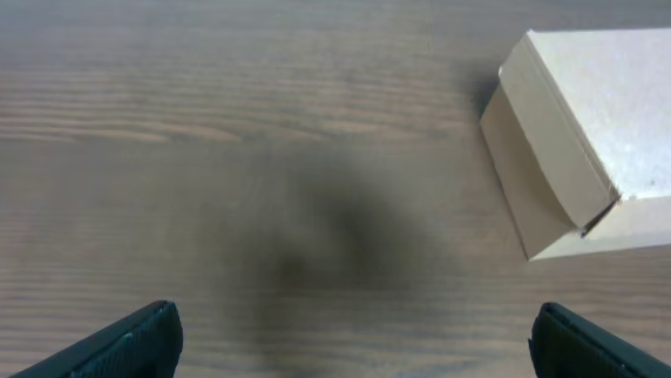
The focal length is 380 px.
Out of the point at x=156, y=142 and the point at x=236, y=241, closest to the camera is the point at x=236, y=241.
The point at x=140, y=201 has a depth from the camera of 12 inches.
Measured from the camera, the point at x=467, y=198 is 12 inches away.
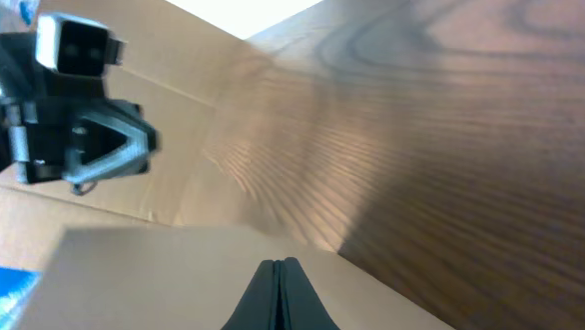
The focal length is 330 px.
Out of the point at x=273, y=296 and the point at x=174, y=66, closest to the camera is the point at x=273, y=296.
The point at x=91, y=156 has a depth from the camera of 10 inches.
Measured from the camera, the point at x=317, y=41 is 20 inches away.
